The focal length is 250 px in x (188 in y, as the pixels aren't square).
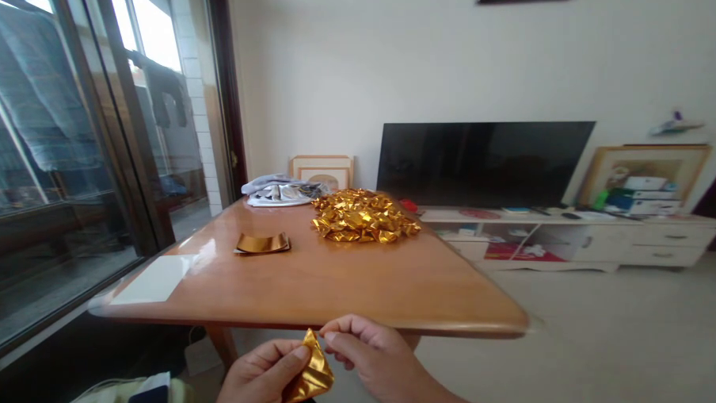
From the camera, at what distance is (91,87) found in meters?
0.637

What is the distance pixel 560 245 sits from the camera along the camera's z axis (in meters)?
2.196

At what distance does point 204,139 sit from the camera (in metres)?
1.548

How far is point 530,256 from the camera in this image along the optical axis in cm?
208.5

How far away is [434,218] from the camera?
185.9 cm

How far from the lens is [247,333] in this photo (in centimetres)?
80.3

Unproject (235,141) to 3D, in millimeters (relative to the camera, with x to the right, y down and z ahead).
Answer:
(-800, -524, 1546)

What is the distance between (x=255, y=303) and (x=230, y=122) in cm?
152.3

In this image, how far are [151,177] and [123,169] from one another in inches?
3.55

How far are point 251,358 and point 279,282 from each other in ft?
0.854

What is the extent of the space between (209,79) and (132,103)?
3.059ft

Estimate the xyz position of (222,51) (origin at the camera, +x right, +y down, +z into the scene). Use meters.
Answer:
(-0.760, -1.123, 1.336)

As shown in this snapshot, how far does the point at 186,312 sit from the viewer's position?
0.410 metres

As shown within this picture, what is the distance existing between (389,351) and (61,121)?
2144mm

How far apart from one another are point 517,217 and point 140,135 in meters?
2.258

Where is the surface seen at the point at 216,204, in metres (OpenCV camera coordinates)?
(-1.067, 0.031, 1.742)

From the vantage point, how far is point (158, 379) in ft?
1.667

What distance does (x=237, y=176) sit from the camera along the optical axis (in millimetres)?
1635
